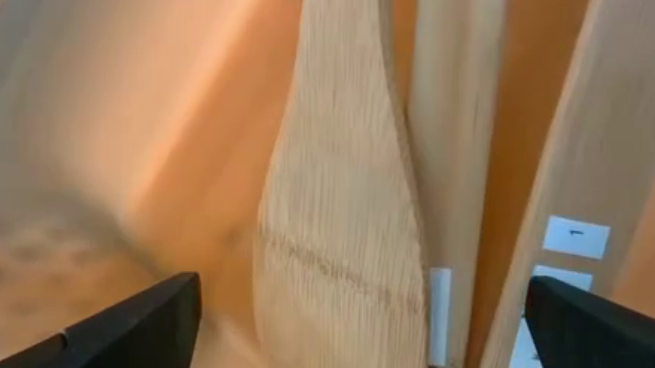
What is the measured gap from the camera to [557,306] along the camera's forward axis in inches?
3.65

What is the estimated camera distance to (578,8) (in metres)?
0.14

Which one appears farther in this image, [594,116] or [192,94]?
[192,94]

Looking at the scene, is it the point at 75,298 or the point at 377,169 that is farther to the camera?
the point at 75,298

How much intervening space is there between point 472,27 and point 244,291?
109 millimetres

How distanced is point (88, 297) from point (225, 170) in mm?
63

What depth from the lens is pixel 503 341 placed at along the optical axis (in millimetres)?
114

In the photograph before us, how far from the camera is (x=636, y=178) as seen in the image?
0.10m

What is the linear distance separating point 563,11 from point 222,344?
14.9 centimetres

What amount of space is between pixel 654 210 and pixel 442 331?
0.07m

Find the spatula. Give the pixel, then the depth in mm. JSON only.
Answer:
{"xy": [341, 233], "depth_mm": 129}

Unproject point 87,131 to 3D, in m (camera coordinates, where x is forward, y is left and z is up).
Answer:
(0.179, 0.089, 0.019)

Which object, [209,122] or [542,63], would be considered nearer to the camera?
[542,63]

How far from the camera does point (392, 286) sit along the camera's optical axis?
0.12m

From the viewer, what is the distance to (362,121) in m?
0.12

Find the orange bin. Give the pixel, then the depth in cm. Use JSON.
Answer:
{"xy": [140, 113], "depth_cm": 17.9}

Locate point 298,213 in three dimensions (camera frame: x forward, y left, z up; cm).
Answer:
(13.6, 0.8, -0.9)

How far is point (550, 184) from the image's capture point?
0.10 metres

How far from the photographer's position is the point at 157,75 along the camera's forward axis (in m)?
0.18
